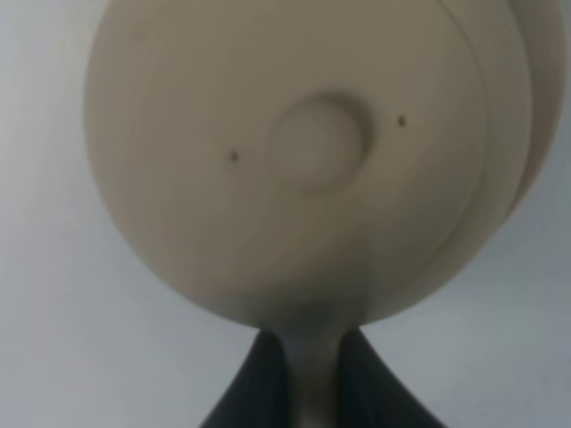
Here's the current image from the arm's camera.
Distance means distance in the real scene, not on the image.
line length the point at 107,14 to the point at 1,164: 5.3 cm
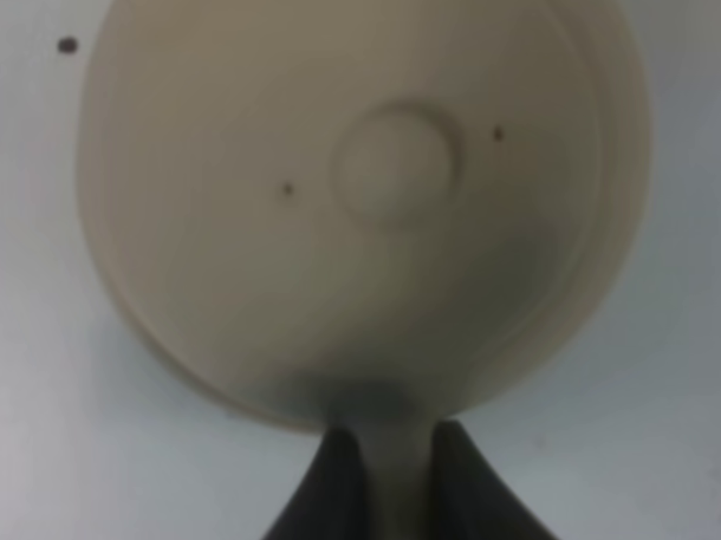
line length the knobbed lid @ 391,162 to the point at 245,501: 8.6 cm
